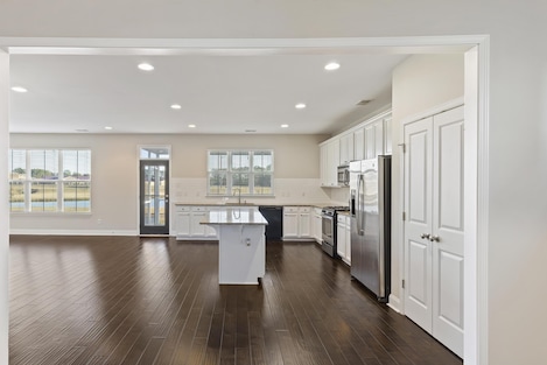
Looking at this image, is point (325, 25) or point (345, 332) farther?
point (345, 332)

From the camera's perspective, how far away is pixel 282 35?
2.38 metres

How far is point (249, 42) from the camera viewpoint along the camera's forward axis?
234 centimetres

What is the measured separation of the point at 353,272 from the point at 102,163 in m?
7.14

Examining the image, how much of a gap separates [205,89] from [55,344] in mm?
3556

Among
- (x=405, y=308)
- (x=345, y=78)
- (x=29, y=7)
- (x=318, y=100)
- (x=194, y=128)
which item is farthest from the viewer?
(x=194, y=128)

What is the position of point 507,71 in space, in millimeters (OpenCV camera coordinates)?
(1559, -742, 2473)

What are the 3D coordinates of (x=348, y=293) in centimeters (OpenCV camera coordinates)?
(94, 143, 440)

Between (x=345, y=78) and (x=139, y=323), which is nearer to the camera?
(x=139, y=323)

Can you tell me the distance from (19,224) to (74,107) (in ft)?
16.2

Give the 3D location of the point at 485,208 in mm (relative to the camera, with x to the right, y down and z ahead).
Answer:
(1414, 178, 2430)

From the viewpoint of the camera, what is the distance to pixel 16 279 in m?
4.45

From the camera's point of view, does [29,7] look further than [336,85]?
No

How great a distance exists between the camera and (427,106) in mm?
3374

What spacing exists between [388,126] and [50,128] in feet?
25.0

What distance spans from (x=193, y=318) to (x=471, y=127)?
2923 mm

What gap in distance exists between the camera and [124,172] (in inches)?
345

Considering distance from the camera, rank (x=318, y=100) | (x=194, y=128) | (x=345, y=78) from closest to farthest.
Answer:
1. (x=345, y=78)
2. (x=318, y=100)
3. (x=194, y=128)

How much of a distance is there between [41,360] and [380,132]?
16.0 ft

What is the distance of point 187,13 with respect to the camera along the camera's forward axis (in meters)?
2.32

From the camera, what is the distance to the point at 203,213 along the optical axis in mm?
8270

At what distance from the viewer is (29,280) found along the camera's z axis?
4430 millimetres

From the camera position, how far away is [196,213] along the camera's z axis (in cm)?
824
